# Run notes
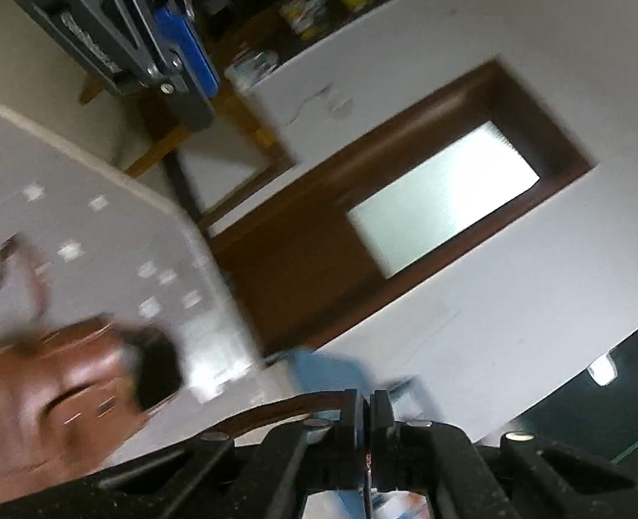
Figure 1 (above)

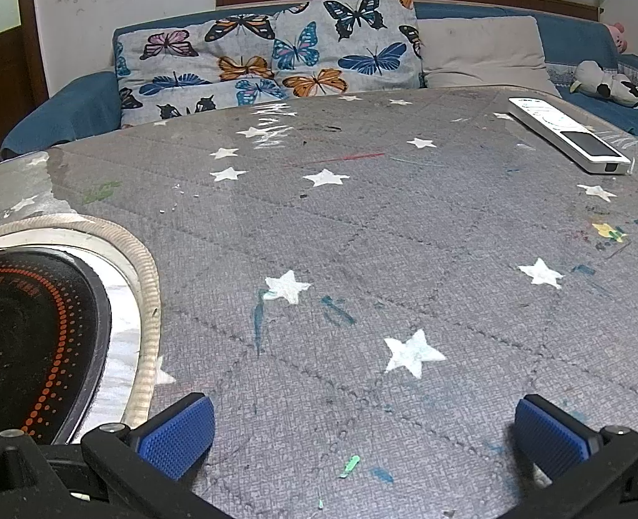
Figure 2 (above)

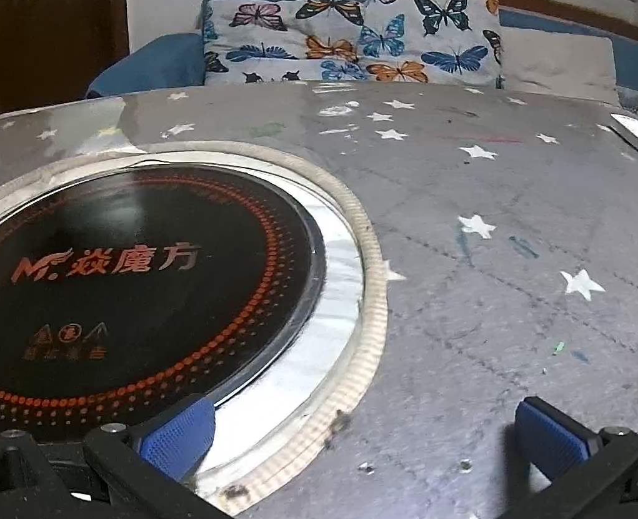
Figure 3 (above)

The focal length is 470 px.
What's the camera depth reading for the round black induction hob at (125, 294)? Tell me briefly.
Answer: It's about 0.21 m away.
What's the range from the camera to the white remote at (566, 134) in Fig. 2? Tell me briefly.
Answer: I'd estimate 0.35 m.
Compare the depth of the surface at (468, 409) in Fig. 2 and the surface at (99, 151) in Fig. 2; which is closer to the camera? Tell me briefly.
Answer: The surface at (468, 409) in Fig. 2 is closer.
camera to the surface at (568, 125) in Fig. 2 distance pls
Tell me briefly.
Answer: The surface at (568, 125) in Fig. 2 sits about 0.37 m away.
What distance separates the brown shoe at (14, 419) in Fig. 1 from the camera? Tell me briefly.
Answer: Approximately 0.20 m.
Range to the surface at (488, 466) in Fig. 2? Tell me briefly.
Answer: 0.13 m.
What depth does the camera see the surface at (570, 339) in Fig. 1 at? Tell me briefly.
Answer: The depth is 1.88 m.
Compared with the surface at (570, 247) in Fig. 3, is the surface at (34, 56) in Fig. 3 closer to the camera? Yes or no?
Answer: No.
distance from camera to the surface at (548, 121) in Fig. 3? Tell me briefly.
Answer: Around 0.44 m.
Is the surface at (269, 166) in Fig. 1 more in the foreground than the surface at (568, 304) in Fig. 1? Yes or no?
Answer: No.
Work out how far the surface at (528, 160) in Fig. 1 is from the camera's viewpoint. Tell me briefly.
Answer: The surface at (528, 160) in Fig. 1 sits about 2.40 m away.
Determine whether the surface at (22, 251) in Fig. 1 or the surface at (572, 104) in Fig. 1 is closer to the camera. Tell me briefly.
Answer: The surface at (22, 251) in Fig. 1 is the nearer one.
